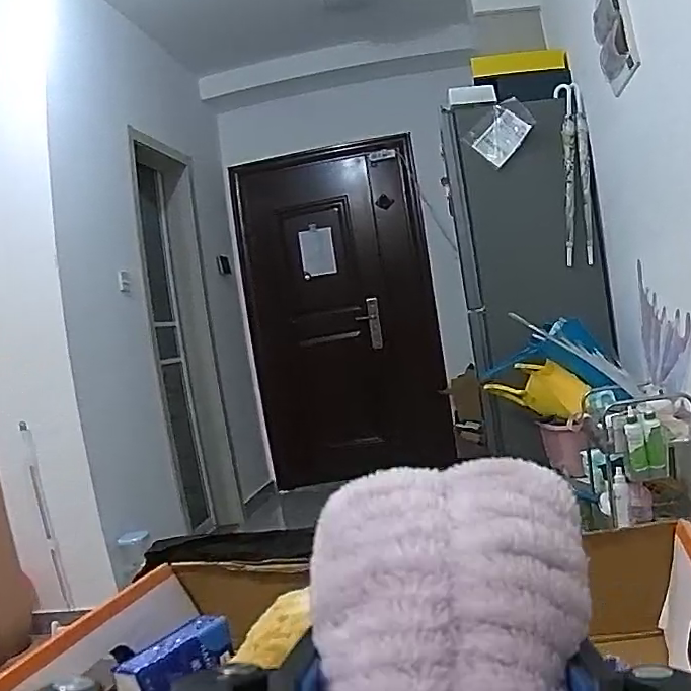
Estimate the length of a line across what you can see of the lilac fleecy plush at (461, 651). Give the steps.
True size ≈ 4.1 cm
Endpoints: (318, 654), (576, 649)
Size in pixels = √((576 − 318)² + (654 − 649)²) = 258 px
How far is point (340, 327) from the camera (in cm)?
463.5
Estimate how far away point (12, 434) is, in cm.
251.1
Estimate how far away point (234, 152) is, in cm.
439.9
